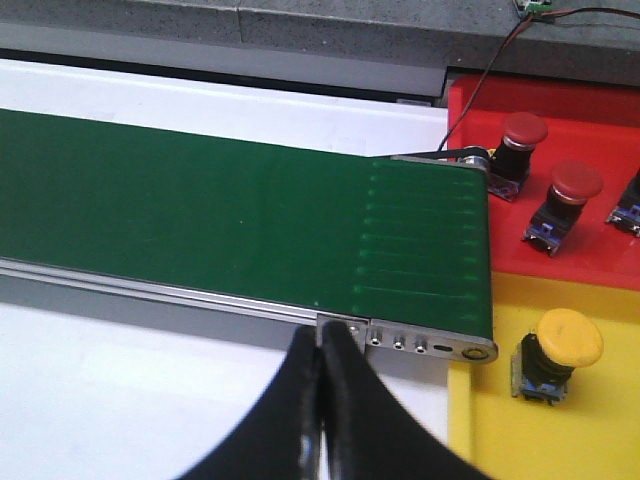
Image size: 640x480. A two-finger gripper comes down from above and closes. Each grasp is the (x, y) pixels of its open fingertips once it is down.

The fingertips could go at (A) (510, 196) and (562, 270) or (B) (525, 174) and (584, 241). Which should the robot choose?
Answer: B

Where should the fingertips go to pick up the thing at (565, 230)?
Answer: [[526, 188], [599, 220]]

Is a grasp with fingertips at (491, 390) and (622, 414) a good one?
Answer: No

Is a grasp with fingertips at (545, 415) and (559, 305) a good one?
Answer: Yes

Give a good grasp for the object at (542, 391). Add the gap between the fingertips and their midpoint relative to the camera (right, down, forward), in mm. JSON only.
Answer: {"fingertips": [[512, 326], [597, 390]], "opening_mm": 60, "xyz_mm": [151, 82, 318]}

